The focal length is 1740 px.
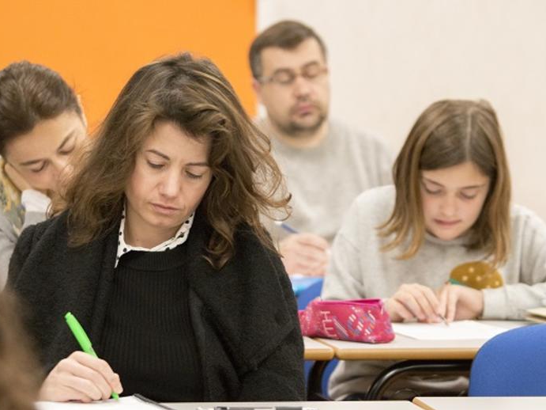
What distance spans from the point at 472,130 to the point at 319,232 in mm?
2249

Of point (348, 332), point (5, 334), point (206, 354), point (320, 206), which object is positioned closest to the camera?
point (5, 334)

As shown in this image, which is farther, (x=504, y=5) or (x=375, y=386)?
(x=504, y=5)

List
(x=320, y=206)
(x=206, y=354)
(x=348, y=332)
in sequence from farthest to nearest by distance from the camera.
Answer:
(x=320, y=206) > (x=348, y=332) > (x=206, y=354)

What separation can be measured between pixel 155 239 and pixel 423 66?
16.1 feet

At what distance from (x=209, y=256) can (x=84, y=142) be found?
53 centimetres

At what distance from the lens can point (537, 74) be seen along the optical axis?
882cm

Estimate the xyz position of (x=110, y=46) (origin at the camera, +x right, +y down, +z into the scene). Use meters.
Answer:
(-0.77, -0.75, 8.21)

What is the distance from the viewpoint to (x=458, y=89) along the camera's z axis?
892 cm

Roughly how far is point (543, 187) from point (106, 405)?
590 cm

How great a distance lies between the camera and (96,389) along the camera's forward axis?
328cm

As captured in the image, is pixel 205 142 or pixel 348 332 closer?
pixel 205 142

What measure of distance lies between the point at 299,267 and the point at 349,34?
2312 millimetres

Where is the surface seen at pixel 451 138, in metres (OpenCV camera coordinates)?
(0.57, -0.21, 5.52)

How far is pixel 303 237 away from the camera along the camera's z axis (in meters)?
7.00

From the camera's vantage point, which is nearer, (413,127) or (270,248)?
(270,248)

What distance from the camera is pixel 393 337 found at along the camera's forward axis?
481cm

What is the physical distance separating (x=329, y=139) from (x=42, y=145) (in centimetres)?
318

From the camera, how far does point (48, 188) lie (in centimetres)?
531

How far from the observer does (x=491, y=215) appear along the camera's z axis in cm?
566

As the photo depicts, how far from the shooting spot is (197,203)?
13.3ft

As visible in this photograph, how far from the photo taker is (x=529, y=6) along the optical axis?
8.78 m

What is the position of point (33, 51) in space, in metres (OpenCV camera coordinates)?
(-1.10, -0.71, 8.02)
